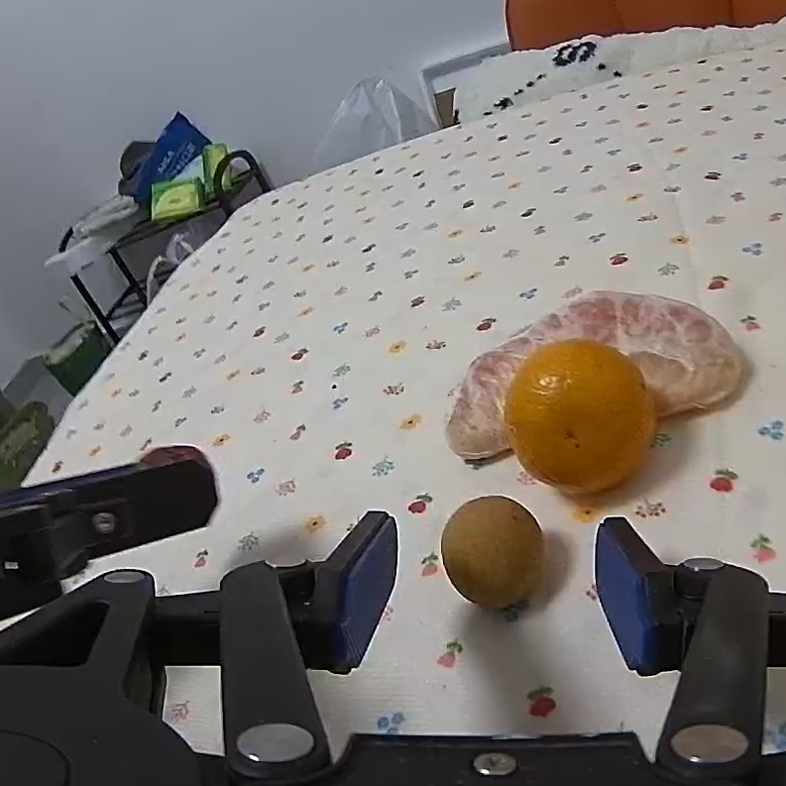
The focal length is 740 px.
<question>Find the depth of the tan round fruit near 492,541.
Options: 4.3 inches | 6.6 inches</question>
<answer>6.6 inches</answer>
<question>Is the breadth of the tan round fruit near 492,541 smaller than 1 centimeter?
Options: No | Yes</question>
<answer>No</answer>
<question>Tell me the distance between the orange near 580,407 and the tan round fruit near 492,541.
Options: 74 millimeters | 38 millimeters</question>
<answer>38 millimeters</answer>
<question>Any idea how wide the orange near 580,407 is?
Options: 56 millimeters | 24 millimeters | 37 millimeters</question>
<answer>37 millimeters</answer>
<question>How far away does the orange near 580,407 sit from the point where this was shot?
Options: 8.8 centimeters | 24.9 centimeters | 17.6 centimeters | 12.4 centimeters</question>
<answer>17.6 centimeters</answer>
